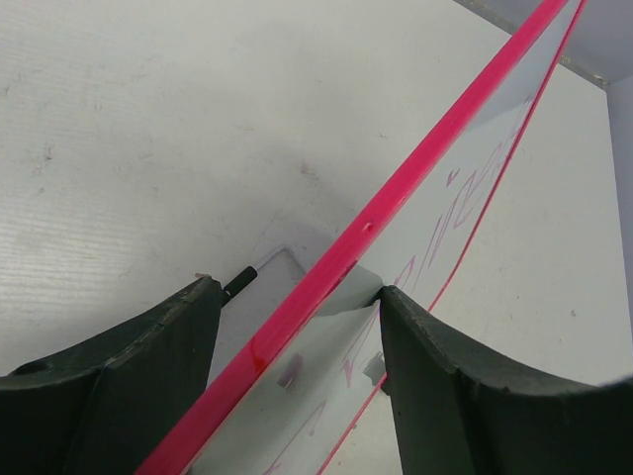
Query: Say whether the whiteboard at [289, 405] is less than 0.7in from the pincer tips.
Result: No.
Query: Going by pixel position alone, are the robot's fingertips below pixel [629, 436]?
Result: No.
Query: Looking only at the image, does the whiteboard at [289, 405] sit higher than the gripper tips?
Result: No.
